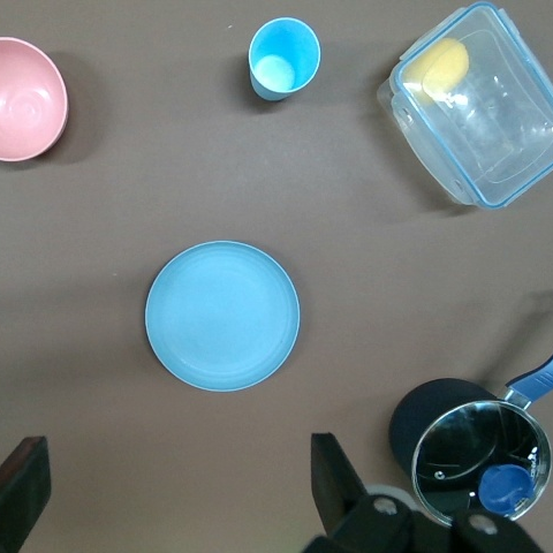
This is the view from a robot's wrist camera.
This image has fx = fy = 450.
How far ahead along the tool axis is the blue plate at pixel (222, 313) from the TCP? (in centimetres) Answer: 42.8
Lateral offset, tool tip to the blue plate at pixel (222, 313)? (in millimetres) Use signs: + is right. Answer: 30
